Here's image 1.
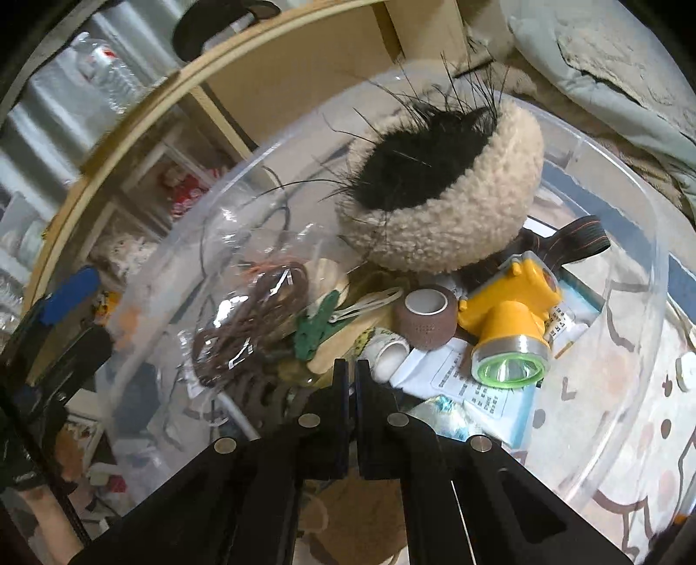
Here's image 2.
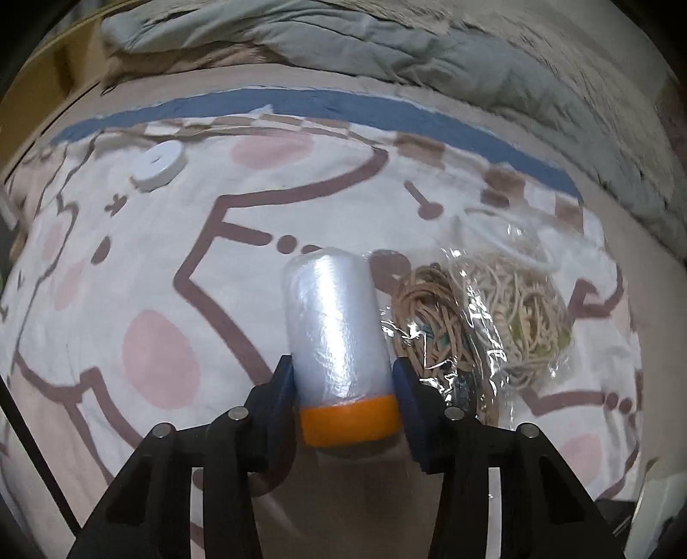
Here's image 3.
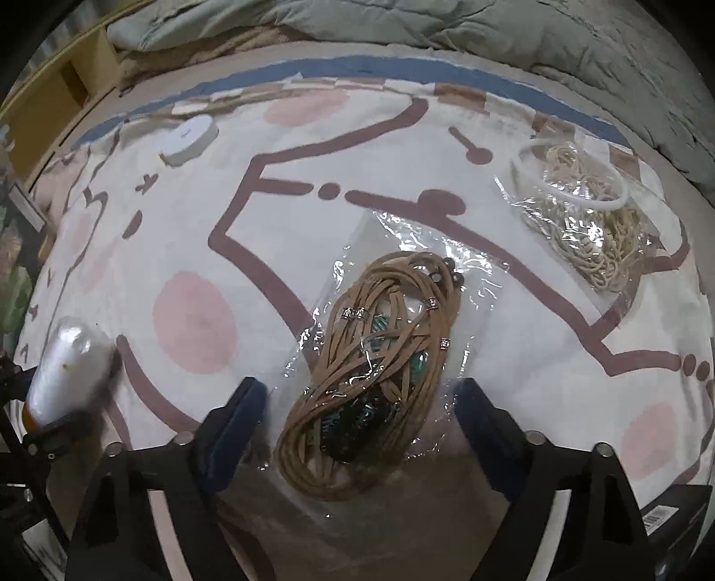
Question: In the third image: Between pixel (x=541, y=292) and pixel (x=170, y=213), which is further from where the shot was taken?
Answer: pixel (x=170, y=213)

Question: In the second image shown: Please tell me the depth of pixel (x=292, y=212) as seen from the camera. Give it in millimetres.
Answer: 145 mm

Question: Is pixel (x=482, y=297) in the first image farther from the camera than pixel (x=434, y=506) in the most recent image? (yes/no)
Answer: yes

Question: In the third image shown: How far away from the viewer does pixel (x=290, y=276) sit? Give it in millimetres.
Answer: 123 mm

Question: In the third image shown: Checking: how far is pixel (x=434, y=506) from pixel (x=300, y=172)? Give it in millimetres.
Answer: 182 mm

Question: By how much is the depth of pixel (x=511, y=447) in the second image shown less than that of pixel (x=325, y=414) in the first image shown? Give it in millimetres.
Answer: 26 mm

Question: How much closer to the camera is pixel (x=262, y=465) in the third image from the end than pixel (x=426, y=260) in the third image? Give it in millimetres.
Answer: 57 mm

